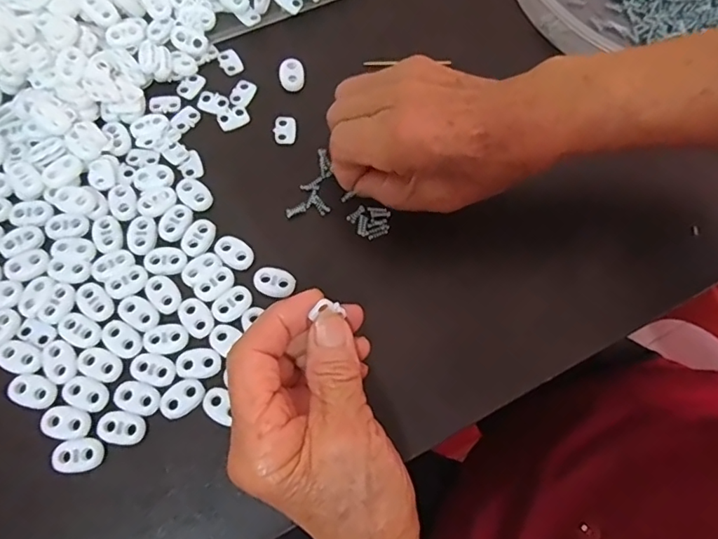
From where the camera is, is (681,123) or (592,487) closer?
(681,123)

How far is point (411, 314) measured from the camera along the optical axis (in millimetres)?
297

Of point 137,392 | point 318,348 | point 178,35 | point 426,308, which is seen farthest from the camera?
point 178,35

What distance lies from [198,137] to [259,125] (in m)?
0.037

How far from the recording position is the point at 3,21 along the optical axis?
309mm

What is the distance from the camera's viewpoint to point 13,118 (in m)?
0.309

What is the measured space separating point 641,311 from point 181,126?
292 millimetres

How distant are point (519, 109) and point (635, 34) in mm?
198

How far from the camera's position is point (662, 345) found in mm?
774

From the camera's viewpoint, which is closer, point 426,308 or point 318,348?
point 318,348

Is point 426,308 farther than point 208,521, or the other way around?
point 426,308

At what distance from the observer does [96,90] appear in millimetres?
309

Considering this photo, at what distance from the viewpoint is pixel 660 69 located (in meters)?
0.245

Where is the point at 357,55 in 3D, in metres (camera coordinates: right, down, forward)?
(-0.001, -0.145, 0.363)

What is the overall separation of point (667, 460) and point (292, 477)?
21.1 centimetres

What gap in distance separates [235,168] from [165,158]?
0.041 metres

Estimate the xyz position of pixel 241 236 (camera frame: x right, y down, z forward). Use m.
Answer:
(-0.067, -0.019, 0.304)

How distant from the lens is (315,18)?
0.364m

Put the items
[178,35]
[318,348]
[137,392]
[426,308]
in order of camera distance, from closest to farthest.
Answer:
[318,348], [137,392], [426,308], [178,35]

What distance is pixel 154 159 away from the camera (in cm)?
31.4

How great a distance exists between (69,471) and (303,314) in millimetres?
135

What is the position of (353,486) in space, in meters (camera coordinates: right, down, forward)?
(-0.002, 0.084, 0.207)

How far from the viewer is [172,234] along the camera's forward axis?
29.8 cm
